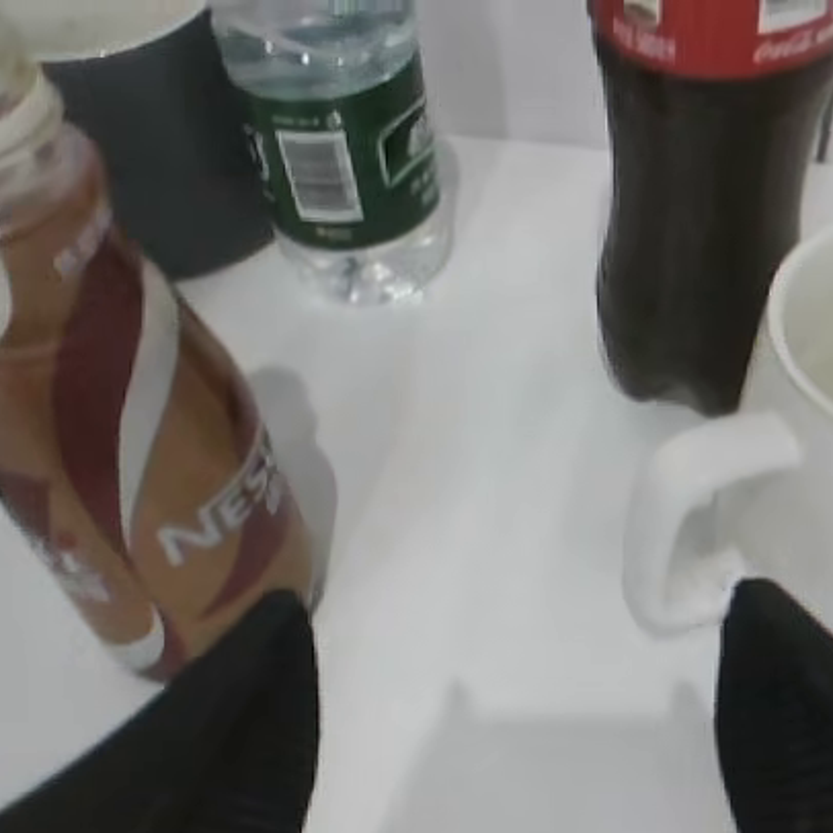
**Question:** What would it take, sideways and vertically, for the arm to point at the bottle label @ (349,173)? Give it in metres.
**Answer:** Before approaching the bottle label @ (349,173), the arm must first move 0.047 metres to the left and 0.025 metres up.

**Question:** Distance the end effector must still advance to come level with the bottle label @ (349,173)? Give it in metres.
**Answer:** In the gripper's forward direction, the gap from the tips to the bottle label @ (349,173) measures 0.214 metres.

